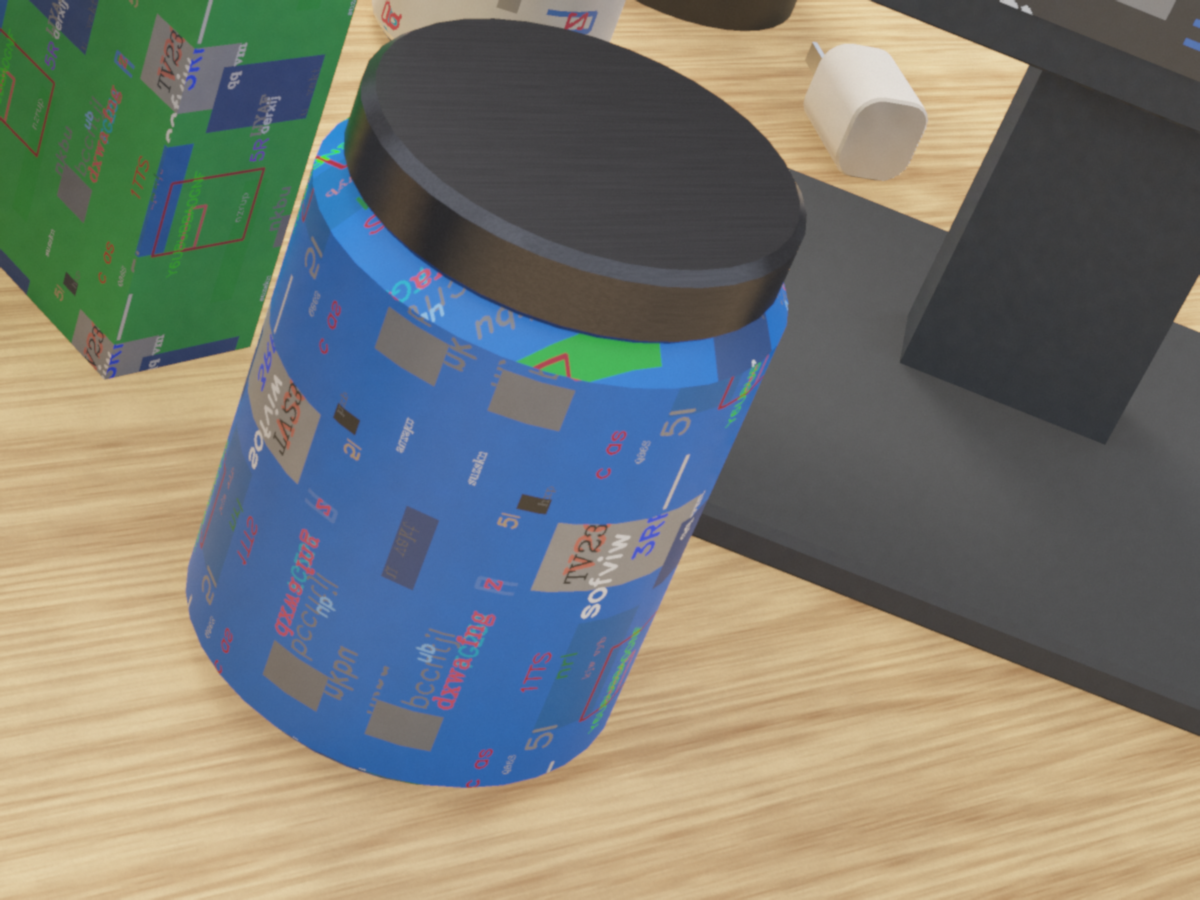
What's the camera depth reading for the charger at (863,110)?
71.6 centimetres
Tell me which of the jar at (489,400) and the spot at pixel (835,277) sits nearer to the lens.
the jar at (489,400)
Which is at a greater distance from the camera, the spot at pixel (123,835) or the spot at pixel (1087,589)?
the spot at pixel (1087,589)
